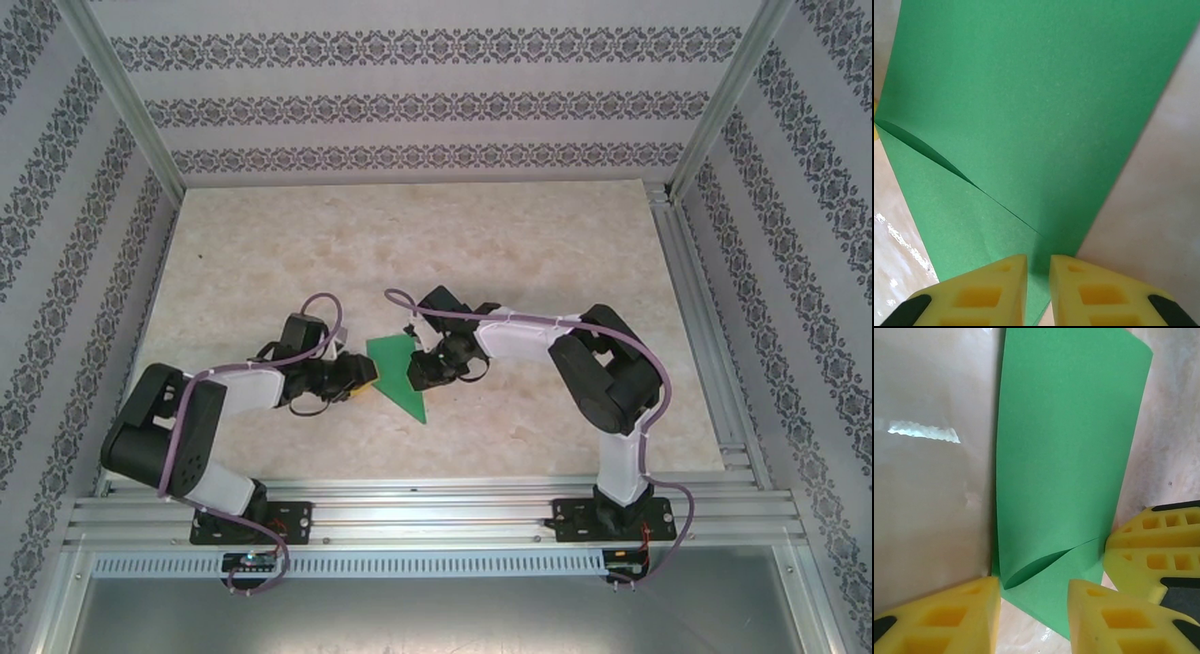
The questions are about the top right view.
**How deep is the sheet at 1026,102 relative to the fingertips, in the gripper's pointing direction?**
0.5 inches

